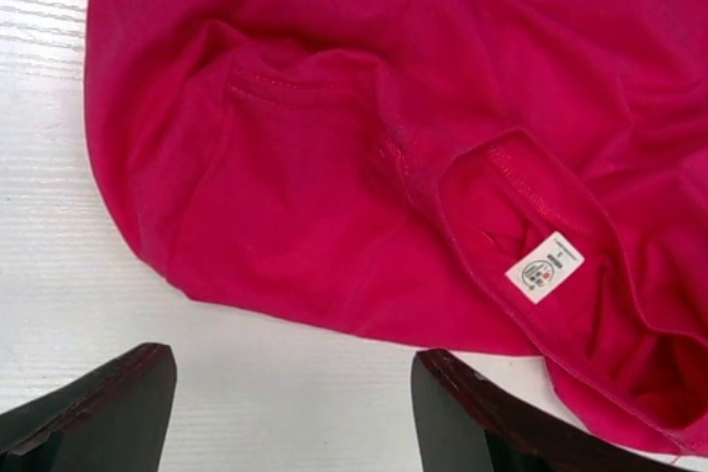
aim check on the shirt at (435, 124), tolerance 3 centimeters
Reply YES or NO. Answer: NO
In the approach direction, what's the distance between the fingertips and the shirt at (435, 124), in centimeters? A rough figure will do. Answer: About 12 centimeters
